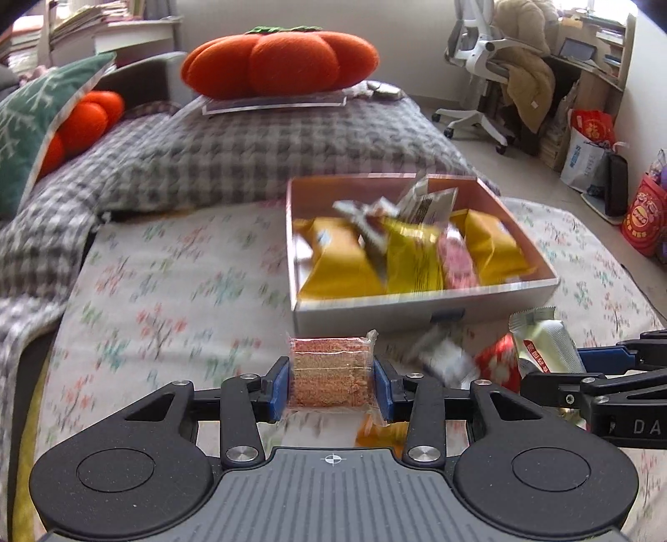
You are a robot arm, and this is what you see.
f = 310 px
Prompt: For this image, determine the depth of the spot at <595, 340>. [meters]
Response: 0.255 meters

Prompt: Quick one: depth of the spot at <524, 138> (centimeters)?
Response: 152.2 centimeters

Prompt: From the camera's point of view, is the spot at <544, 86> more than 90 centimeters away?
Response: Yes

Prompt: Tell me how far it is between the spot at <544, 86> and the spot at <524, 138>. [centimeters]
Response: 42.3 centimeters

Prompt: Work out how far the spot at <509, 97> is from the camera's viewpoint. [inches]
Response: 53.9 inches

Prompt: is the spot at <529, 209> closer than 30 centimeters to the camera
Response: No

